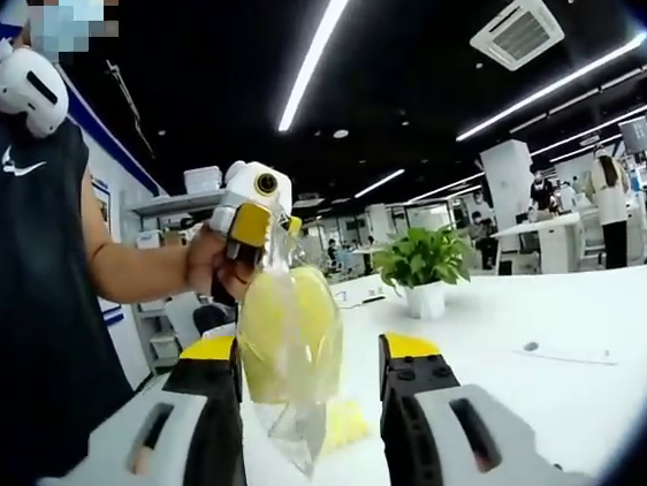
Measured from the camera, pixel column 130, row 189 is 210.5 centimeters away.
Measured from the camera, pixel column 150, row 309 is 192.4 centimeters away.
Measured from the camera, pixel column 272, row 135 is 311.0 centimeters away.
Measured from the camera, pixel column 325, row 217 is 576.6 centimeters away.
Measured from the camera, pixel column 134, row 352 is 159.7 centimeters away.
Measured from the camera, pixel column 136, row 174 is 226.4 centimeters away.
